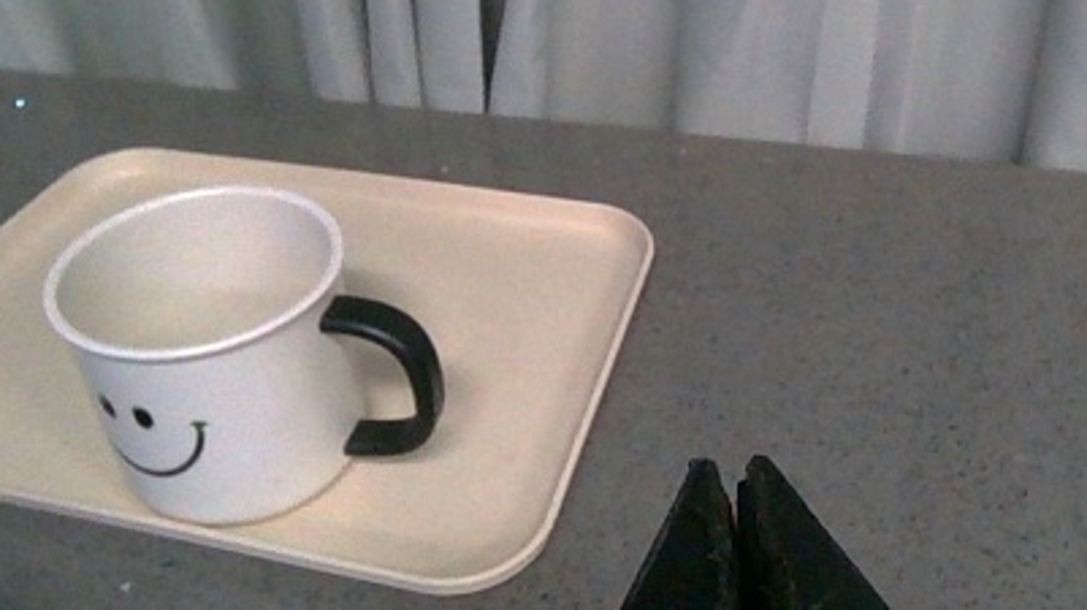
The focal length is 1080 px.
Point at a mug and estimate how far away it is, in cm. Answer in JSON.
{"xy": [201, 315], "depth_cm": 39.7}
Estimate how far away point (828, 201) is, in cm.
54.9
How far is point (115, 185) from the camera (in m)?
0.565
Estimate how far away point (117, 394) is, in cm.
32.9
